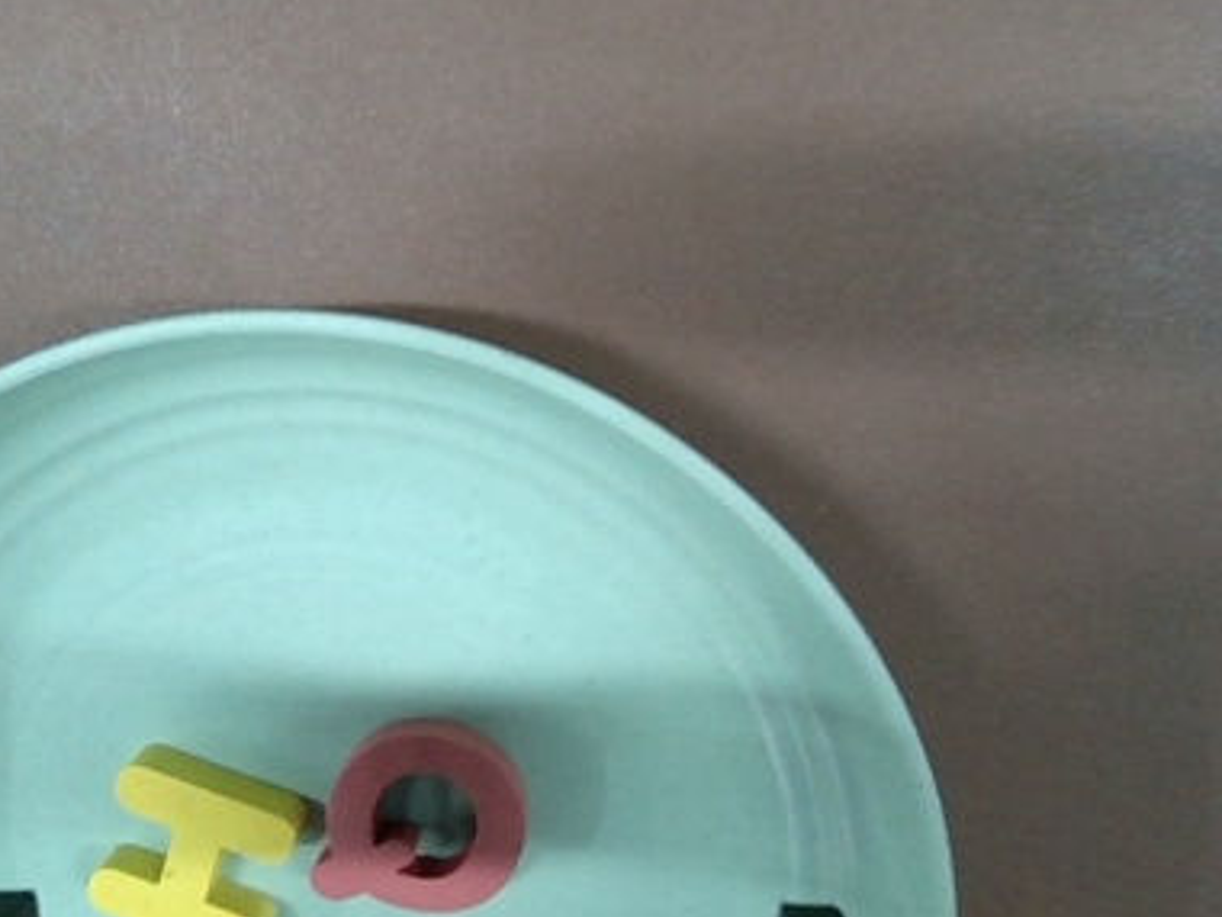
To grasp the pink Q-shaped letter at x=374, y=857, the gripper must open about three centimetres.
